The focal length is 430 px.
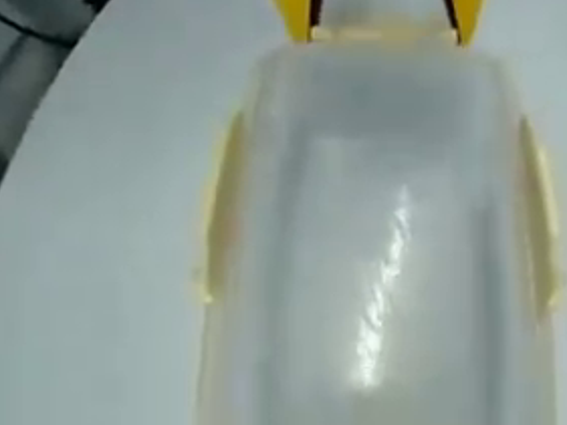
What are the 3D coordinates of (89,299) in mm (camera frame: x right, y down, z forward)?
(-110, 42, 220)

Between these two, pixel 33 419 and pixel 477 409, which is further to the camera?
pixel 33 419

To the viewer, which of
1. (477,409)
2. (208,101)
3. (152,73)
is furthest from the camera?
(152,73)

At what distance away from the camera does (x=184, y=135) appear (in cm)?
25.7

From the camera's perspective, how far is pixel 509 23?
10.34 inches

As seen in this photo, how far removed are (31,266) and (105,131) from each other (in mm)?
100

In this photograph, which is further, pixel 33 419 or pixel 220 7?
pixel 220 7

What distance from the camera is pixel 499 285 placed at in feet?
0.511

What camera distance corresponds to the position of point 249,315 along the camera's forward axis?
0.554 feet

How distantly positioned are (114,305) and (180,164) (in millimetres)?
87

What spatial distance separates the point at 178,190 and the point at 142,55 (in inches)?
5.68

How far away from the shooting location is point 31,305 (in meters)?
0.229

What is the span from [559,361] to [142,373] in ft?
0.662

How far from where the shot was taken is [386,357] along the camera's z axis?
150 mm

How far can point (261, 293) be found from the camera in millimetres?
173

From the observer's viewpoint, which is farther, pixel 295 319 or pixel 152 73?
pixel 152 73

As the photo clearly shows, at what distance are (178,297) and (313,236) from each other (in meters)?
0.077

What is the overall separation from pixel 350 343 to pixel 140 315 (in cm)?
11.3

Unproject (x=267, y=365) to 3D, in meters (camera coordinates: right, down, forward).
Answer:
(-0.007, 0.058, 0.157)

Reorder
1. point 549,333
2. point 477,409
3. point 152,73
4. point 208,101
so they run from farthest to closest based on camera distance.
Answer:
point 152,73
point 208,101
point 549,333
point 477,409

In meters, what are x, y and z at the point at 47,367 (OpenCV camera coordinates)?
(-0.140, 0.077, 0.208)

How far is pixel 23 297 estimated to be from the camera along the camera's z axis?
233 millimetres

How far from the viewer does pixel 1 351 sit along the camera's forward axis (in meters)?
0.221
